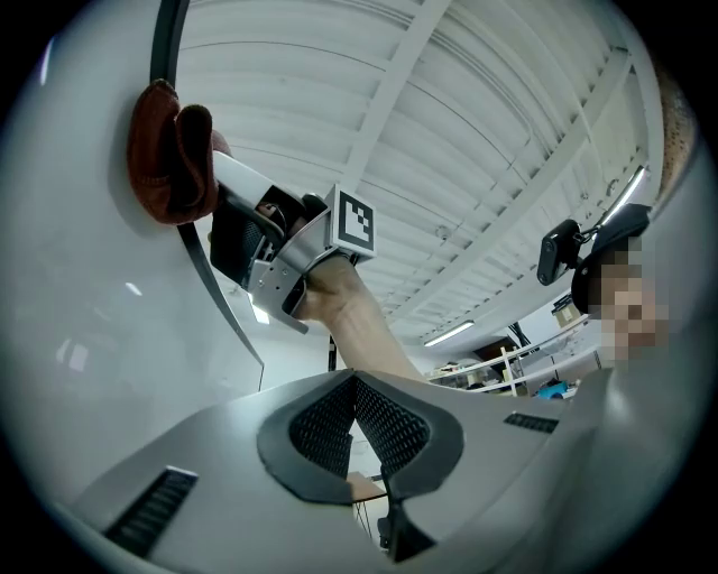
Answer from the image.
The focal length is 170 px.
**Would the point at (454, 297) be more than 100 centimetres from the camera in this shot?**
Yes.

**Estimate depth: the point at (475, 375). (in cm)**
277.2 centimetres.

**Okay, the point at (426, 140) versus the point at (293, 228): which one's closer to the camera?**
The point at (293, 228).

